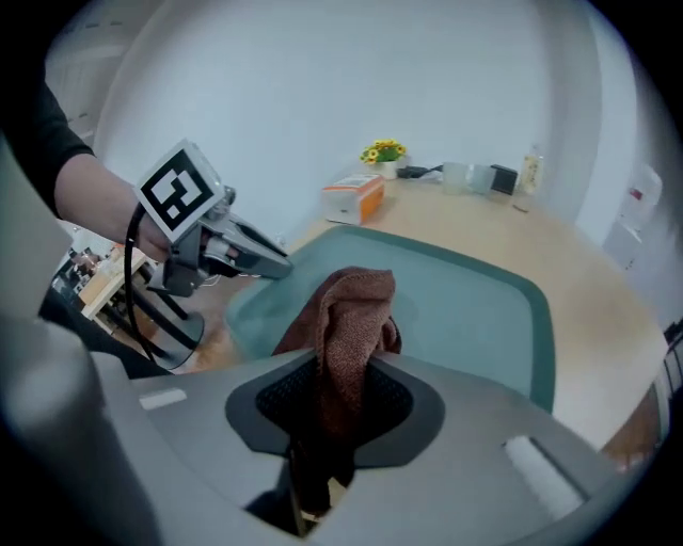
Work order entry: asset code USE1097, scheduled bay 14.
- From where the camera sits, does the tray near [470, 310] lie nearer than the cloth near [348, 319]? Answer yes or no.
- no
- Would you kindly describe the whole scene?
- A wide-angle view shows a pale wooden table against a plain light wall, with a green tray and a brown cloth held in gripper jaws. A person's arm on the left holds a second gripper bearing a black-and-white square marker. Toward the back of the table are an orange and white box, a pot of yellow flowers, cups and a few other small items.
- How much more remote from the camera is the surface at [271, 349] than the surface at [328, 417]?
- 6.1 cm
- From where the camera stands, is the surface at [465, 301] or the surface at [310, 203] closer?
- the surface at [465, 301]
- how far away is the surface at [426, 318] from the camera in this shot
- 14.7 cm
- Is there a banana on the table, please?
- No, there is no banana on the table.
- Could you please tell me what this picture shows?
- A gripper holds a brown cloth over a light green tray on a wooden table, with another gripper held by a person at the left.
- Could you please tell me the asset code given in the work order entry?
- USE1097
